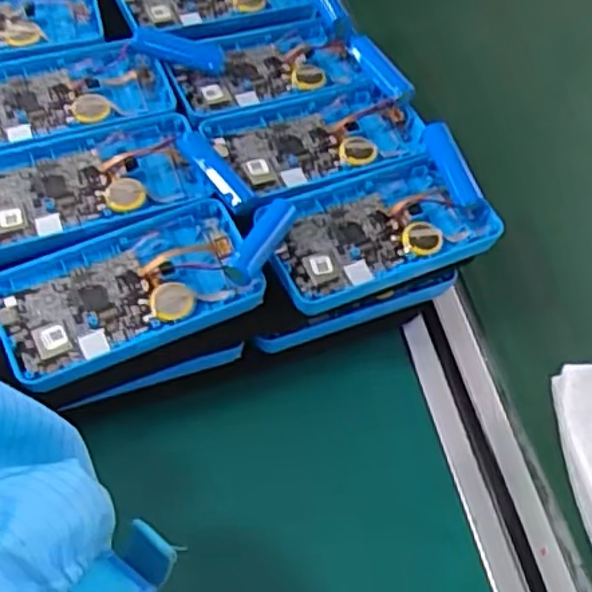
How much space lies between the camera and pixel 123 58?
441mm

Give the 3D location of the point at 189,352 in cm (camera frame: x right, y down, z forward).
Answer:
(-5.2, 2.8, 36.5)

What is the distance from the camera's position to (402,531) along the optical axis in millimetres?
361

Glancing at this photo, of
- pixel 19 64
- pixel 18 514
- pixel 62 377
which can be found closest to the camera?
pixel 18 514

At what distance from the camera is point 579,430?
37.1 centimetres

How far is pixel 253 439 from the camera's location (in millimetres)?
381

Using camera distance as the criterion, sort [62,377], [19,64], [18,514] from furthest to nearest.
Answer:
[19,64]
[62,377]
[18,514]

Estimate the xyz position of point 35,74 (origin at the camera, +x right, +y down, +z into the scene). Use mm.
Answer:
(-144, -121, 428)

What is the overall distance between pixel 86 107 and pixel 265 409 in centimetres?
18.9

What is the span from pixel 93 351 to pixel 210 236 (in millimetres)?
83

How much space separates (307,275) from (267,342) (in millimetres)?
42

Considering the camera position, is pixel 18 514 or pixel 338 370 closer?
pixel 18 514

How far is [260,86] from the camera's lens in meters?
0.447

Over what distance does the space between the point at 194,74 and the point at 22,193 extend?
121mm

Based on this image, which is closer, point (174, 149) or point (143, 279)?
point (143, 279)

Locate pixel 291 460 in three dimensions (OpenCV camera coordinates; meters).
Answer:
(-0.002, 0.083, 0.378)

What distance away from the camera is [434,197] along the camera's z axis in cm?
40.5

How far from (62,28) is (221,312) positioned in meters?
0.217

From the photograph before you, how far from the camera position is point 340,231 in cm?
39.1

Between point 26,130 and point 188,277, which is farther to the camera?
point 26,130

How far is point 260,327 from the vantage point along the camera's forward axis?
14.91 inches

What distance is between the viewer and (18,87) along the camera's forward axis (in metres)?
0.424

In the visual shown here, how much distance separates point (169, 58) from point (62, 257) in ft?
0.467
